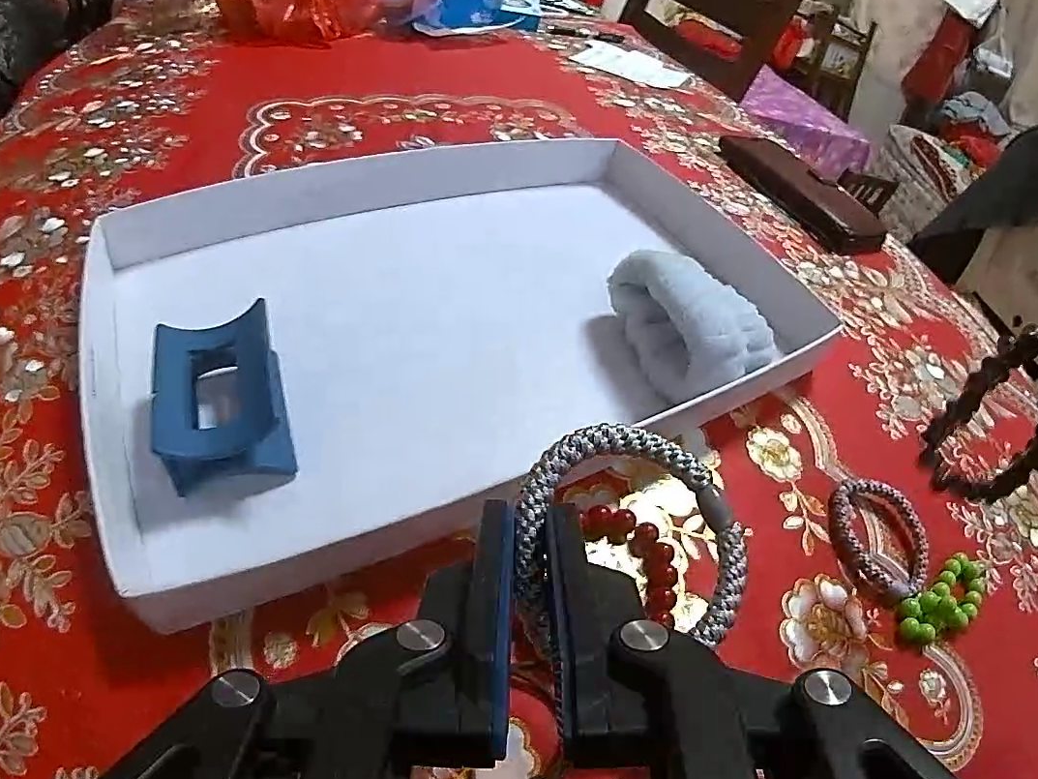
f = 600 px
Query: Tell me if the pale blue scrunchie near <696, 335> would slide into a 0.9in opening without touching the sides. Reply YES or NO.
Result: NO
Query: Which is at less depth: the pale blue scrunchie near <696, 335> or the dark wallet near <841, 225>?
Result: That's the pale blue scrunchie.
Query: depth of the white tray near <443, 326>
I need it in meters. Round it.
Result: Around 0.27m.
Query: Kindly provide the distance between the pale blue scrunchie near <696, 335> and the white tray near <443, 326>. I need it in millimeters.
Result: My estimate is 112mm.
